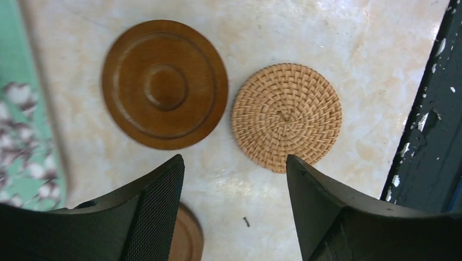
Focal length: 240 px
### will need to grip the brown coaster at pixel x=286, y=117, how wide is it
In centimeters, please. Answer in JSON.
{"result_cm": 9.8}

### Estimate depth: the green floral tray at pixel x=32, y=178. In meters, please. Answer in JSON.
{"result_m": 0.223}

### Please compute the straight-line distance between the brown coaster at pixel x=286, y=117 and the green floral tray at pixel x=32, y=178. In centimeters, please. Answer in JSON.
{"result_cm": 24.7}

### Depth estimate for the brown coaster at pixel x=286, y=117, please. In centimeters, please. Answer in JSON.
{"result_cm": 20.9}

